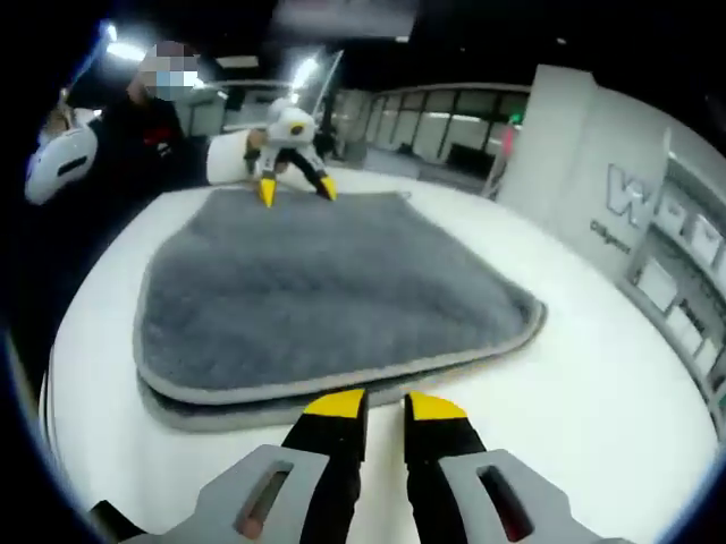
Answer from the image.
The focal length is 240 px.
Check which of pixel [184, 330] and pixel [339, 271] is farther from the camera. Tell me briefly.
It's pixel [339, 271].

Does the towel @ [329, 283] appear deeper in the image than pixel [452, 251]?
no

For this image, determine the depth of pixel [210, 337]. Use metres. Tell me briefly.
Approximately 0.115 meters.

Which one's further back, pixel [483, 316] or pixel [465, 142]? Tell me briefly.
pixel [465, 142]

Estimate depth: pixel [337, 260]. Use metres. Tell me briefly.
It's 0.218 meters away.

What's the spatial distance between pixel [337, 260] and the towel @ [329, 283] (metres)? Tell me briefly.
It comes to 0.038 meters.

